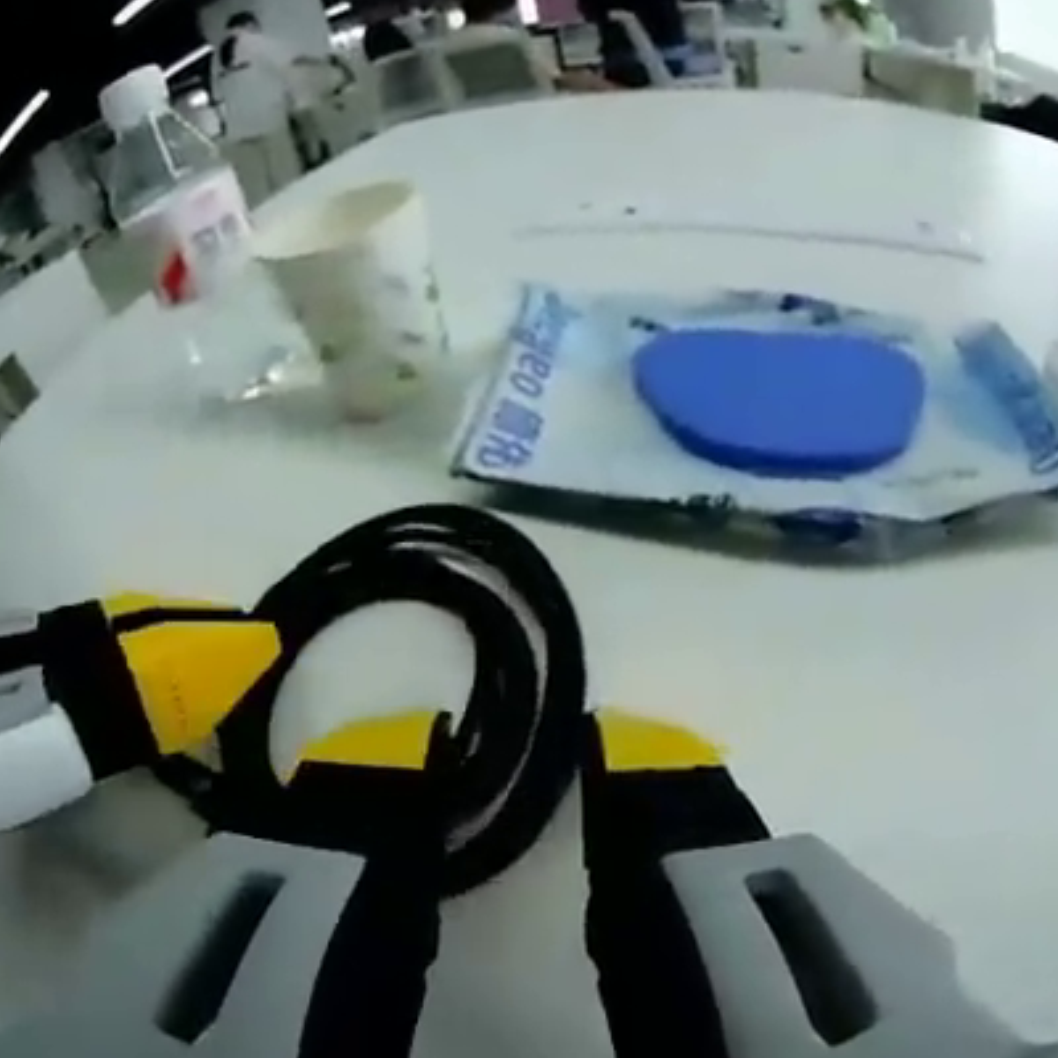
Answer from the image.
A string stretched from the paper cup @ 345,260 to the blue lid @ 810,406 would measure 15.8 cm.
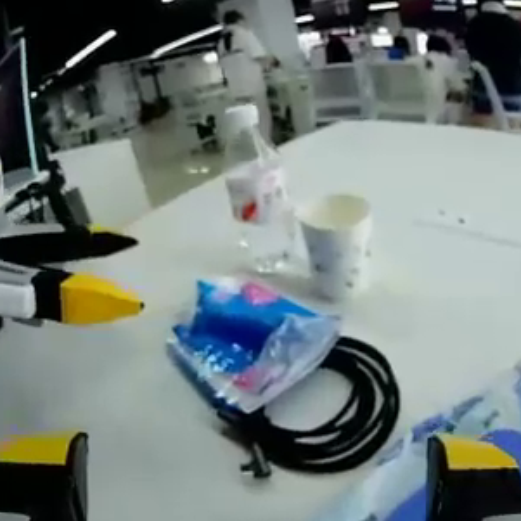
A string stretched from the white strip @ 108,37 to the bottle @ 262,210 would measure 586.7 cm.
